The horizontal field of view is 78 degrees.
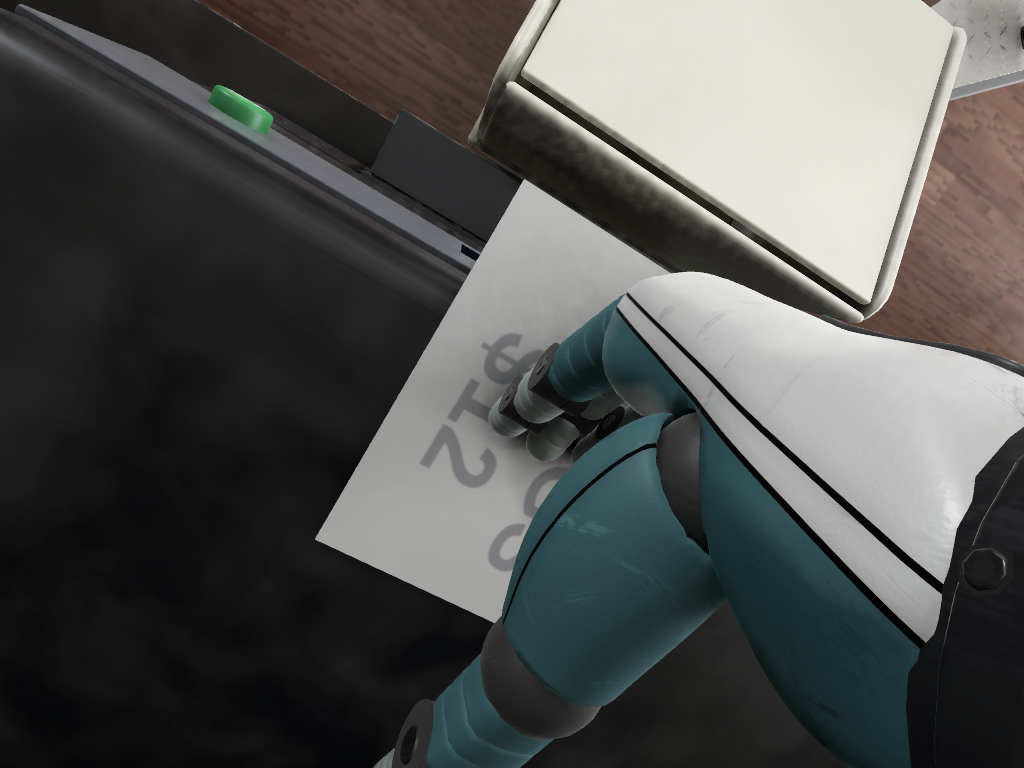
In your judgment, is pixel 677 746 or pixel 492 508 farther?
pixel 677 746

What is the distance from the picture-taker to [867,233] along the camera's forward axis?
1.353 ft

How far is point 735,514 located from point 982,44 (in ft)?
4.553

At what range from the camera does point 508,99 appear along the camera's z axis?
1.211ft

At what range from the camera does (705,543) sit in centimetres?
8.6

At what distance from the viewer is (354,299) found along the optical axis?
0.213m

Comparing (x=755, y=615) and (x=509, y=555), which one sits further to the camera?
(x=509, y=555)

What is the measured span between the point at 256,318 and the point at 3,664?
6.87 inches

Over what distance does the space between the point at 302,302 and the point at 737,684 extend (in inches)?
9.31

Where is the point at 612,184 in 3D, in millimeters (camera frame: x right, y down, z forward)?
(68, -136, 432)

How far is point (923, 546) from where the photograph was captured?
0.054m

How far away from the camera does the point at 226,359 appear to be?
216 mm

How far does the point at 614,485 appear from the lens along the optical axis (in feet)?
0.295

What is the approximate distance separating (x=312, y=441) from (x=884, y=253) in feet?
1.252

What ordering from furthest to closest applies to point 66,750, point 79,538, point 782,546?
1. point 66,750
2. point 79,538
3. point 782,546

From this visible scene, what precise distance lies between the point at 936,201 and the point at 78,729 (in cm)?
155.6

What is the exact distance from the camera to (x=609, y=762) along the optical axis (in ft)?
0.921

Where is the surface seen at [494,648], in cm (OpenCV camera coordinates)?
(-0.3, 4.5, 10.9)

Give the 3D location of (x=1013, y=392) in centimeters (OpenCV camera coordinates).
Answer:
(5.0, 0.1, 6.4)

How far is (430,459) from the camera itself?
0.757ft

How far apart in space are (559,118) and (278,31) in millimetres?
1003

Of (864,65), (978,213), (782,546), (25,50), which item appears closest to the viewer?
(782,546)

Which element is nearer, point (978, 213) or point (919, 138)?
point (919, 138)
